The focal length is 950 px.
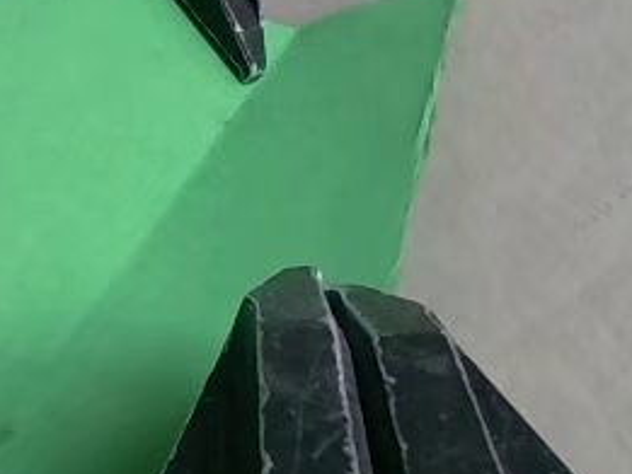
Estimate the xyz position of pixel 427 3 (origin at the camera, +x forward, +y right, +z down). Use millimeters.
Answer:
(196, 23, -48)

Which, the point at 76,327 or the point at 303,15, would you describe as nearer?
the point at 76,327

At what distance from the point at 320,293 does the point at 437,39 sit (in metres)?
0.115

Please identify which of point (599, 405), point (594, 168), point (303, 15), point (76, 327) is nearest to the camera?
point (76, 327)

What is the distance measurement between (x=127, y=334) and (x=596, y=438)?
2.88 inches

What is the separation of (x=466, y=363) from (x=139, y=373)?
4.7 cm

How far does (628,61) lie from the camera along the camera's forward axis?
18.5cm

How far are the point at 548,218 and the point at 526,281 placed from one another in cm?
1.4

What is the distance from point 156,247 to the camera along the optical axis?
14.0 cm

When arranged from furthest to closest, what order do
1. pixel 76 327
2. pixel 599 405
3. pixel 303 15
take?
pixel 303 15 → pixel 599 405 → pixel 76 327

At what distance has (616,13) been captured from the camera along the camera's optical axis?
7.56 inches

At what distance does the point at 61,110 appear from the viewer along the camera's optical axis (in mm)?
134

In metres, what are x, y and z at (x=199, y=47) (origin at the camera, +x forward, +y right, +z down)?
(0.160, -0.020, -0.032)

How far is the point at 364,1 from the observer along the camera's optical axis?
200mm

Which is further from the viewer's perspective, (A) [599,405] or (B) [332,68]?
(B) [332,68]

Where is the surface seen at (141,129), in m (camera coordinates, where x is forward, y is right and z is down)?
(0.147, -0.027, -0.017)

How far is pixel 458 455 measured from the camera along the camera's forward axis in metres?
0.067

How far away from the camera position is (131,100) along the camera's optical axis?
0.480ft

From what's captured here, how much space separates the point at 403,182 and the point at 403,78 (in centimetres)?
2.5

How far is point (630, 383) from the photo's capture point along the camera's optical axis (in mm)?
149

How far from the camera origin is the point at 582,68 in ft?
0.606

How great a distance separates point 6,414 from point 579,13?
0.142 meters
